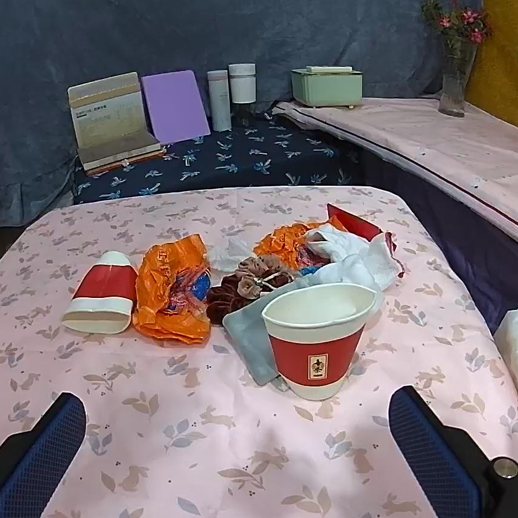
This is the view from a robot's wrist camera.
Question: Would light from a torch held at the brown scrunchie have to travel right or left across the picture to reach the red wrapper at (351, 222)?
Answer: right

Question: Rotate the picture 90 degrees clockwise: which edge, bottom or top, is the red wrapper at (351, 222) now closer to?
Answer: bottom

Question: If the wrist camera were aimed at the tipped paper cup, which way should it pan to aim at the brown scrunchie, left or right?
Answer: right

